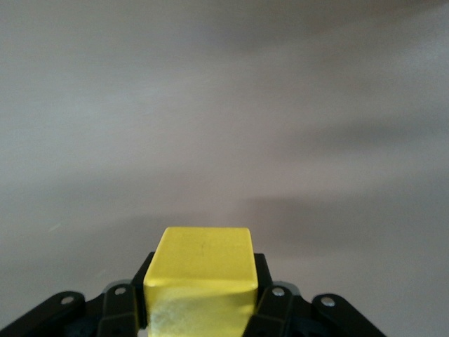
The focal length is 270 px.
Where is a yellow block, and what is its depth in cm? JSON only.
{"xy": [200, 282], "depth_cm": 11.3}
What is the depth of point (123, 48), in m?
0.242
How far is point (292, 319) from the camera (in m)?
0.100
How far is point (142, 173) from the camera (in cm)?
26.3
